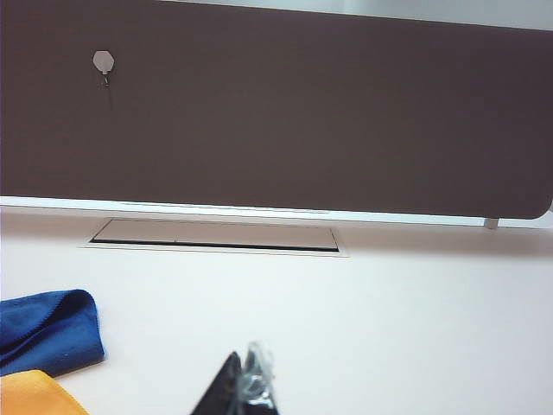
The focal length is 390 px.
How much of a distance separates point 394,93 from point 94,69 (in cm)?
47.7

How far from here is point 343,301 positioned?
0.476 meters

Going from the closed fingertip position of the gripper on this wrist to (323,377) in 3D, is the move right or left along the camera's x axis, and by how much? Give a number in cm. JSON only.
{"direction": "right", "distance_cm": 4.7}

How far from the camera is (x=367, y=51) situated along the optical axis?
62.0cm

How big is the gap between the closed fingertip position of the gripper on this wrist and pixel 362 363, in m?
0.313

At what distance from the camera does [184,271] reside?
20.49 inches

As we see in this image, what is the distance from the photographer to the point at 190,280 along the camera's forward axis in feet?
1.632

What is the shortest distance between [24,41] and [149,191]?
11.37 inches

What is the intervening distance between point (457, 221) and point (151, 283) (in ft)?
1.865

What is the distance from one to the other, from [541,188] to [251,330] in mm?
614

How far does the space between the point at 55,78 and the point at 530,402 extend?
733 mm

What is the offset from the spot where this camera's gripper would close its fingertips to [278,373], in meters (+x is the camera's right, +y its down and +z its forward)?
(0.006, 0.113, 0.260)

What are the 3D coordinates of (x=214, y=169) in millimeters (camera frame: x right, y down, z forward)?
(-115, -64, 679)

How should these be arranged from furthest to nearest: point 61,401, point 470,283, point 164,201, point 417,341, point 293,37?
point 164,201 → point 293,37 → point 470,283 → point 417,341 → point 61,401

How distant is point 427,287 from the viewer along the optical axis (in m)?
0.522

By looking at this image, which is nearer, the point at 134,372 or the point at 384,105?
the point at 134,372

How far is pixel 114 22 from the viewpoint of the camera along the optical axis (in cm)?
59.1

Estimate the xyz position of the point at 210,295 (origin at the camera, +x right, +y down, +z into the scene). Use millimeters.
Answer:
(-85, 106, 470)

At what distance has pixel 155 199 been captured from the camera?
0.695 meters

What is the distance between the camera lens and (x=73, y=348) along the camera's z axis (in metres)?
0.348

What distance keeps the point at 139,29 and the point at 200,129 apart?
0.169m

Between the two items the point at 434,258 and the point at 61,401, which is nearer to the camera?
the point at 61,401

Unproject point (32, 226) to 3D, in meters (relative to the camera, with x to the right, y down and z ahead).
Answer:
(-0.394, 0.031, 0.625)

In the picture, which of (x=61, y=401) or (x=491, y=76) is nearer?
(x=61, y=401)

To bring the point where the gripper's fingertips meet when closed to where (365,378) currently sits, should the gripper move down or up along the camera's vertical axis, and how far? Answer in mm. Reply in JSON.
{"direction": "down", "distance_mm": 119}

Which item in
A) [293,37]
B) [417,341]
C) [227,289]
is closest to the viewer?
[417,341]

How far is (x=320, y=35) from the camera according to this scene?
1.997ft
